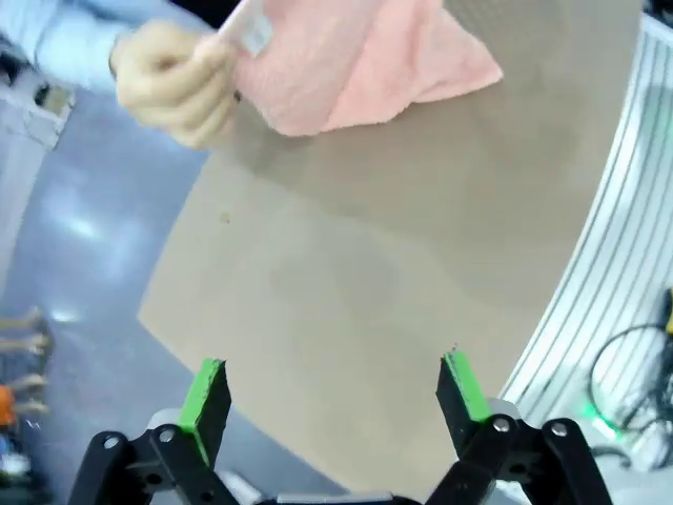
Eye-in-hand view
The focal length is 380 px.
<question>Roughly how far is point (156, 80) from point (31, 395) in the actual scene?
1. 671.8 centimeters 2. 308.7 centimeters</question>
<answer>2</answer>
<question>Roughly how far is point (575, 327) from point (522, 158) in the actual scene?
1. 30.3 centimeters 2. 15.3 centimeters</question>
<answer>1</answer>
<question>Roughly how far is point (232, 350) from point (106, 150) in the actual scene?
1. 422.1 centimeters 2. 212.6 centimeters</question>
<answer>2</answer>
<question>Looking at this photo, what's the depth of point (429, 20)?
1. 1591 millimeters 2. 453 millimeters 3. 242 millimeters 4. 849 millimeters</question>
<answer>2</answer>
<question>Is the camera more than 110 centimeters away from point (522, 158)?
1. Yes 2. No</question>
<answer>2</answer>
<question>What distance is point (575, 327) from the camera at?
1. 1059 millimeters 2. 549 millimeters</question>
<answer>2</answer>
